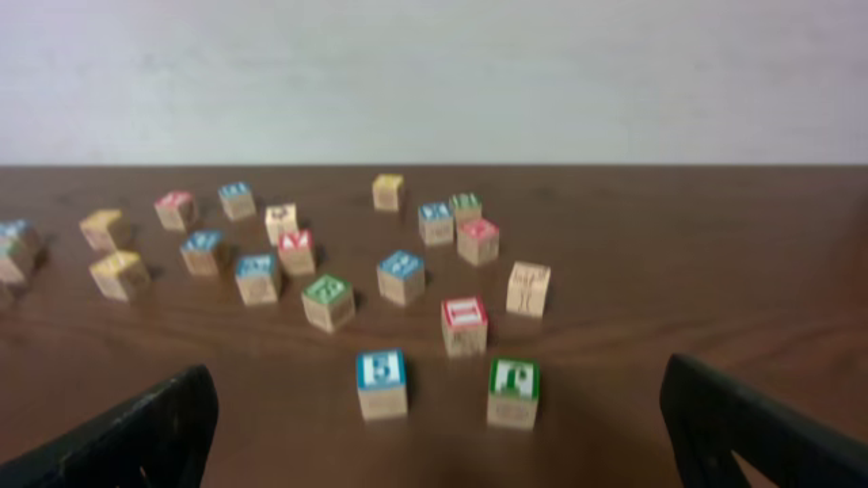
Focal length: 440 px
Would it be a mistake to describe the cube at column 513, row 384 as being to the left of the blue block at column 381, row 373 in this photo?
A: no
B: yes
B
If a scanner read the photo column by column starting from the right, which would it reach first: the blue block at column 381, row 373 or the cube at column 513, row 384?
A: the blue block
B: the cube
B
